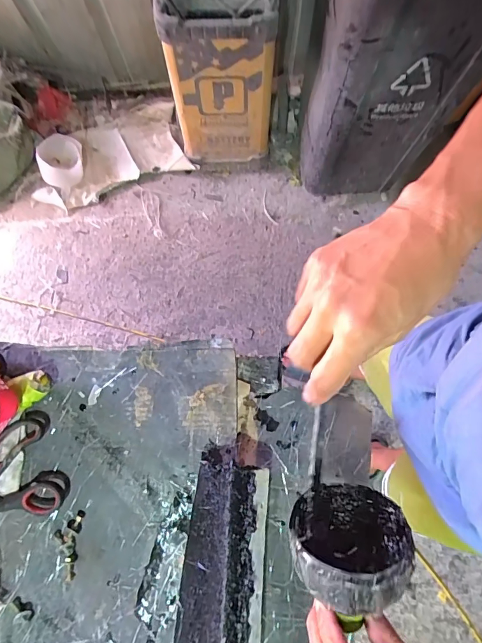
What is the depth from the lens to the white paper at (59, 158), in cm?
140.4
